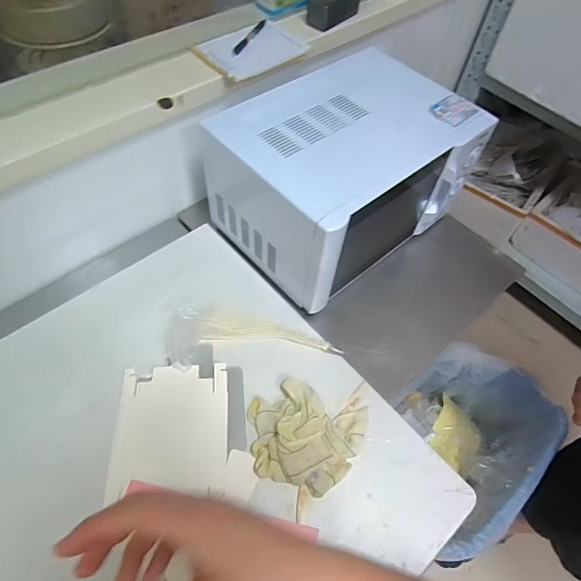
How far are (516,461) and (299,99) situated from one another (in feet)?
3.18

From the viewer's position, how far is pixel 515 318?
1.71 meters

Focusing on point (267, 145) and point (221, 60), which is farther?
point (221, 60)

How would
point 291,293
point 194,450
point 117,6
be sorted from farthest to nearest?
point 117,6 → point 291,293 → point 194,450

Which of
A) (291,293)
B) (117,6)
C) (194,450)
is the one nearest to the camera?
(194,450)

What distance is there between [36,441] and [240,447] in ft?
1.06

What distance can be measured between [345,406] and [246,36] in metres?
0.73

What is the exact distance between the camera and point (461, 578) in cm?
122.3

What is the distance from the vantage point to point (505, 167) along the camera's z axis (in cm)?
166.9

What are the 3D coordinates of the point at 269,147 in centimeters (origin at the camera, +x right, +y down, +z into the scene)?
(-3.5, -23.5, 68.0)

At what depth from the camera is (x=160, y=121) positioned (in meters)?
0.72

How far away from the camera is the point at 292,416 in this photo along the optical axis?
2.091ft

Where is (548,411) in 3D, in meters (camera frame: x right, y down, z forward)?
(0.618, 0.289, 0.990)

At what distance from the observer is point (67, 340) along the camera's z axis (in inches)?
29.20

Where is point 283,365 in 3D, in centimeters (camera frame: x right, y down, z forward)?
(-1.3, 13.2, 72.3)

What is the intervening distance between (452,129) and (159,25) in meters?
0.79

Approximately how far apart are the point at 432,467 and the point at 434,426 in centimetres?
55.3

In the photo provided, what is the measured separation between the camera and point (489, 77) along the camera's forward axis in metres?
1.34

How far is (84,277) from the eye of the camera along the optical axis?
0.84 m

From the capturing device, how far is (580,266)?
5.053ft

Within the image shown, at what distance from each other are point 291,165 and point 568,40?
98.2 cm

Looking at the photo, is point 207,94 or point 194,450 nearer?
point 194,450

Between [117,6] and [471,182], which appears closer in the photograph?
[117,6]
